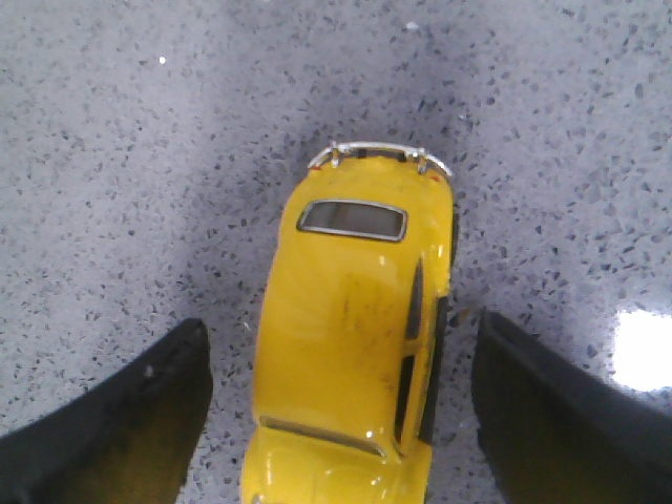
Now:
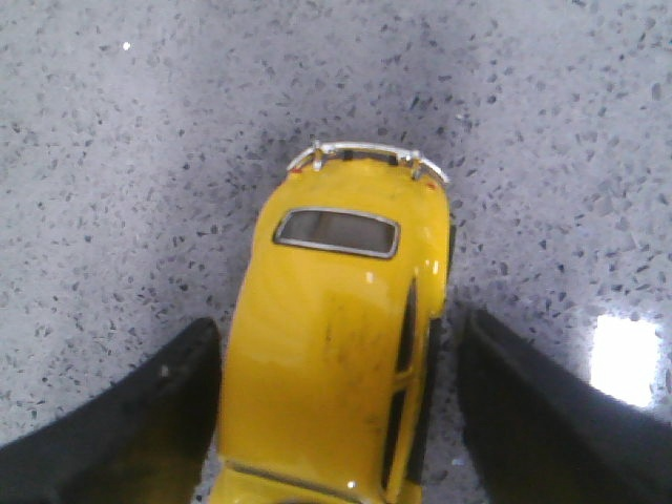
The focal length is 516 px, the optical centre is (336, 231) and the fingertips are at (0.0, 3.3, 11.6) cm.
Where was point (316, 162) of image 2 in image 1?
[334, 160]
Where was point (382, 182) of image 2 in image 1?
[392, 176]
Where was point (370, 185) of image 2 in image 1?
[381, 179]
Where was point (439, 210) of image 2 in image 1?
[443, 200]
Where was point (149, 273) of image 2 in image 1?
[186, 262]
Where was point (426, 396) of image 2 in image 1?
[435, 364]
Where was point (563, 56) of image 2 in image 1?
[554, 60]
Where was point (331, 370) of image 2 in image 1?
[349, 336]
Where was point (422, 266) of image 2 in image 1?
[428, 249]
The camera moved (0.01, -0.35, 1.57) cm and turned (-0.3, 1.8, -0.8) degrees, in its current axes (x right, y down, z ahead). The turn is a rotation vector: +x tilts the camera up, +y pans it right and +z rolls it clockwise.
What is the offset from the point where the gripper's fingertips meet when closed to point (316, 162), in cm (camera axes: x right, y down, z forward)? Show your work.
Match in image 1: (334, 160)
Lens distortion: small
Without the rotation = (334, 160) rotated by (0.3, -1.8, 0.8) degrees = (319, 157)
Disparity in y = 157 − 162 = -5 px, too small to triangulate
Estimated depth ≈ 10.6 cm
Right of the camera = (x − centre x) × depth ÷ focal length = (316 − 336) × 10.6 ÷ 516 = -0.4 cm
Down from the camera = (y − centre y) × depth ÷ focal length = (162 − 231) × 10.6 ÷ 516 = -1.4 cm
From the fingertips = (right, down, depth) − fingertips = (-0.4, -1.4, 10.6) − (0.0, 3.3, 11.6) = (-0.4, -4.7, -1.0) cm
Between the fingers? no
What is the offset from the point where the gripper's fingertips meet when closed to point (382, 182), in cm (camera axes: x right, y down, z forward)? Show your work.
Match in image 1: (392, 176)
Lens distortion: small
Without the rotation = (392, 176) rotated by (0.3, -1.8, 0.8) degrees = (376, 174)
Disparity in y = 174 − 182 = -8 px, too small to triangulate
Estimated depth ≈ 10.2 cm
Right of the camera = (x − centre x) × depth ÷ focal length = (382 − 336) × 10.2 ÷ 516 = 0.9 cm
Down from the camera = (y − centre y) × depth ÷ focal length = (182 − 231) × 10.2 ÷ 516 = -1.0 cm
From the fingertips = (right, down, depth) − fingertips = (0.9, -1.0, 10.2) − (0.0, 3.3, 11.6) = (0.9, -4.3, -1.4) cm
Between the fingers? no
